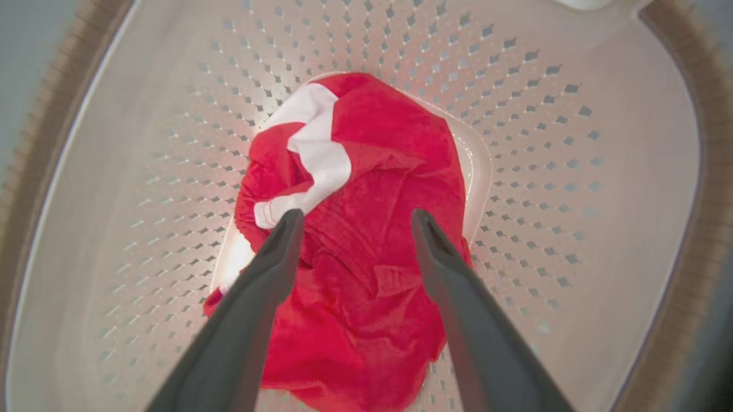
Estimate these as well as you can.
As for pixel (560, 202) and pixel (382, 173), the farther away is pixel (382, 173).
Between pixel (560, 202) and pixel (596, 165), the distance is 25 mm.
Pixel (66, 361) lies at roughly 130 mm from the camera.
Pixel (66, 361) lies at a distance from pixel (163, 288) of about 65 mm.
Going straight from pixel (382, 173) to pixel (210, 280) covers 173 mm.
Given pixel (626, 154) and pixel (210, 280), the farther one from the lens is pixel (210, 280).
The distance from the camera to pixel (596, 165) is 124 mm.
